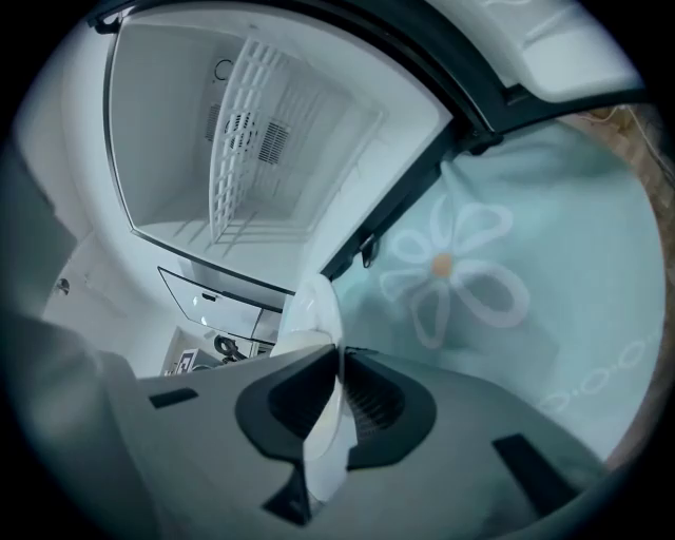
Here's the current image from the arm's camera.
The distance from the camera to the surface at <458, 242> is 12 centimeters.
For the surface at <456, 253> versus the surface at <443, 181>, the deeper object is the surface at <443, 181>.
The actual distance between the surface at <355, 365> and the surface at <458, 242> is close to 13 centimeters.
